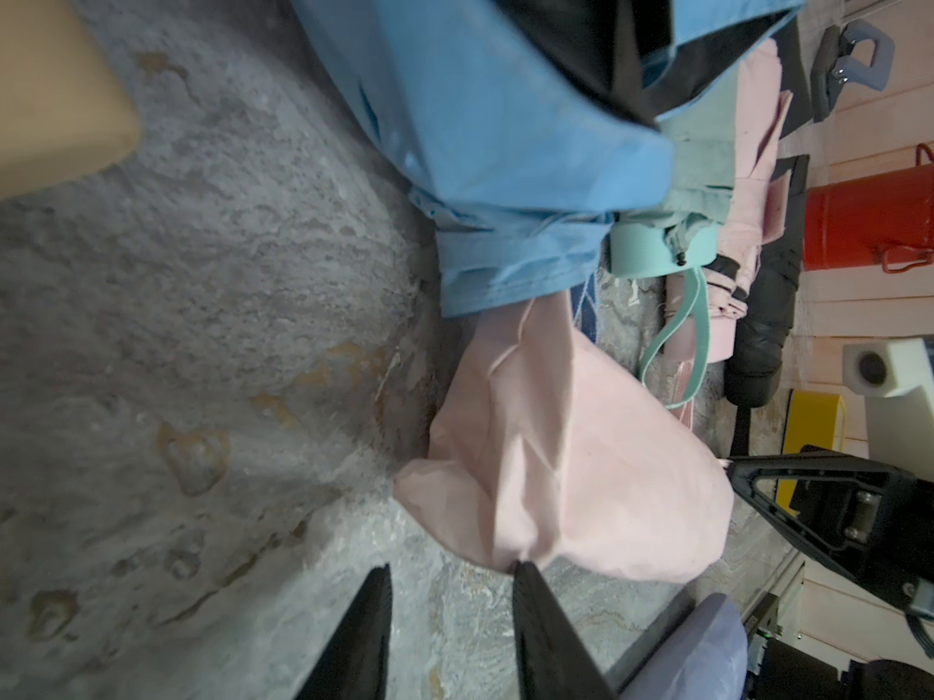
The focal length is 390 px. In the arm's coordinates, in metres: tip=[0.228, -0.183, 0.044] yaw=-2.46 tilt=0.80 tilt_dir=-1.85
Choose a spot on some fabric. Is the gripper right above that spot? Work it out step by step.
Fabric: at (562, 468)
Where the gripper would land: (389, 534)
Offset right in the image ≈ 0.017 m
Offset up in the image ≈ 0.027 m
Image right, in the arm's axes = (cos(yaw), sin(yaw)) = (cos(-2.46), sin(-2.46)) = (-0.777, -0.630)
Image up, in the arm's axes = (-sin(yaw), cos(yaw)) = (0.630, -0.777)
Move = offset right × image right + offset up × image up = 0.017 × (-0.777, -0.630) + 0.027 × (0.630, -0.777) = (0.004, -0.032) m
Goal = tip + move = (0.228, -0.183) + (0.004, -0.032) = (0.232, -0.215) m
Distance to move = √(0.004² + (-0.032)²) = 0.032 m
Lined up (within 0.02 m)? 0.032 ≥ 0.02, so no
